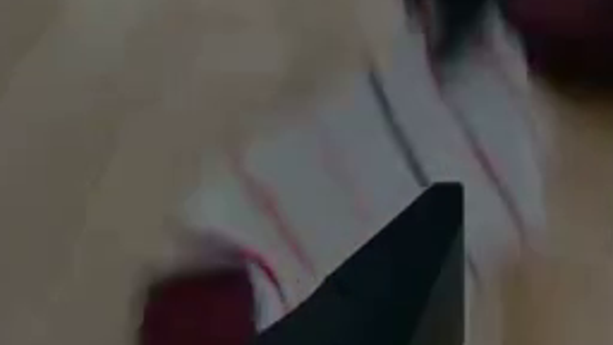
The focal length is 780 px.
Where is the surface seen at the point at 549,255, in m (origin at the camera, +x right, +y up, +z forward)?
(0.077, -0.027, 0.243)

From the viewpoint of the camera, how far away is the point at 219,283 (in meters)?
0.232

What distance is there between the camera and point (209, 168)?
0.857 ft

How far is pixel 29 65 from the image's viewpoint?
28.7 centimetres

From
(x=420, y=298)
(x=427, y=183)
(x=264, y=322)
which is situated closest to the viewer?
(x=420, y=298)

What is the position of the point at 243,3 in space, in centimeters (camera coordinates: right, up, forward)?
(-2.4, 6.7, 31.5)

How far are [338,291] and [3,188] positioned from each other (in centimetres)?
20.0

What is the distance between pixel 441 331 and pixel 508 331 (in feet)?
0.504

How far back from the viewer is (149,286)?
0.233 metres

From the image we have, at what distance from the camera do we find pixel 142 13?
0.309m

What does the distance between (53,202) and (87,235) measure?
0.017m

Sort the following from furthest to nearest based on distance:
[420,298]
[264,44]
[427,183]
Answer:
[264,44]
[427,183]
[420,298]

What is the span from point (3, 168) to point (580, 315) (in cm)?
18.0

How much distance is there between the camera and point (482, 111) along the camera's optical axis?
280 millimetres

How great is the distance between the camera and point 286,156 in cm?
26.5

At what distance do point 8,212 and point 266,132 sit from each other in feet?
0.258

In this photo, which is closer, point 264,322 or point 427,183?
point 264,322

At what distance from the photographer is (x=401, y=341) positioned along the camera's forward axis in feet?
0.215

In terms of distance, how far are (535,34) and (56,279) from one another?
7.44 inches

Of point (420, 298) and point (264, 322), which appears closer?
point (420, 298)

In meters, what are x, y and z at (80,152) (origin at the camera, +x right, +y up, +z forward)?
(-0.069, 0.007, 0.264)

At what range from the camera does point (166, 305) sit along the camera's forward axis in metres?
0.228
